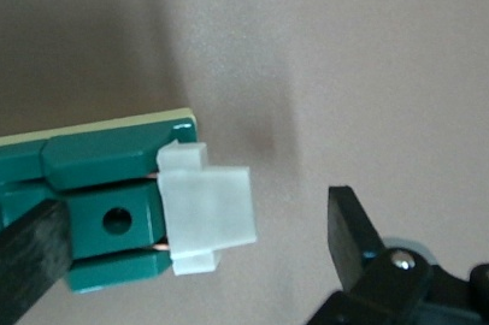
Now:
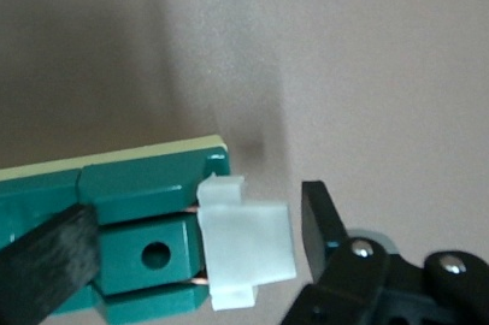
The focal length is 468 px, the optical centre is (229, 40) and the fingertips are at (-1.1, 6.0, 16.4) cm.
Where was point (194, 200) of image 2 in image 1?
[155, 166]
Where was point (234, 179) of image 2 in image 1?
[195, 145]
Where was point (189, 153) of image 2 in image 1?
[157, 124]
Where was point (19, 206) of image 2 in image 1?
out of view
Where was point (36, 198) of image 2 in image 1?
[0, 166]
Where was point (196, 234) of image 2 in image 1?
[158, 200]
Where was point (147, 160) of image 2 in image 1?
[114, 131]
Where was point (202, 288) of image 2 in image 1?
[164, 254]
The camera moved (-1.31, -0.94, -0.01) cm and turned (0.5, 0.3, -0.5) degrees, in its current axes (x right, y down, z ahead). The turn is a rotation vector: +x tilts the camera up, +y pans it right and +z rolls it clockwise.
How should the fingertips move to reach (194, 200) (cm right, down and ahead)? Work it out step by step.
In image 1: (155, 166)
Lens distortion: small
With the camera's turn undone = (155, 166) rotated by (-0.5, -0.3, 0.5) degrees = (151, 170)
Parallax in x = 151 - 194 = -43 px
Pixels from centre = 151 - 229 = -78 px
Depth = (focal length * move right - pixels from centre * move ahead) / parallax = (468 * (-1.31) - (-78) * (-0.01)) / (-43) = (-613.08 - 0.78) / (-43) = -613.86 / (-43) = 14.3 cm
Right of the camera = (x - centre x) * depth / focal length = (194 - 229) * 14.3 / 468 = -1.1 cm
Down from the camera = (y - centre y) * depth / focal length = (200 - 40) * 14.3 / 468 = 4.9 cm
Offset = (right, down, depth) - fingertips = (-1.1, 4.9, 14.3) - (-1.1, 6.0, 16.4) = (0.0, -1.1, -2.1) cm
Would the fingertips close on that exact spot? maybe
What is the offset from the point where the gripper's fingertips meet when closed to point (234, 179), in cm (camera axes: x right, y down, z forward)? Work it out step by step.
In image 1: (195, 145)
Lens distortion: small
With the camera's turn undone = (195, 145) rotated by (-0.5, -0.3, 0.5) degrees = (192, 149)
Parallax in x = 192 - 234 = -42 px
Pixels from centre = 192 - 229 = -37 px
Depth = (focal length * move right - pixels from centre * move ahead) / parallax = (468 * (-1.31) - (-37) * (-0.01)) / (-42) = (-613.08 - 0.37) / (-42) = -613.45 / (-42) = 14.6 cm
Right of the camera = (x - centre x) * depth / focal length = (234 - 229) * 14.6 / 468 = 0.2 cm
Down from the camera = (y - centre y) * depth / focal length = (179 - 40) * 14.6 / 468 = 4.3 cm
Offset = (right, down, depth) - fingertips = (0.2, 4.3, 14.6) - (-1.1, 6.0, 16.4) = (1.3, -1.7, -1.8) cm
Would the fingertips close on that exact spot? maybe
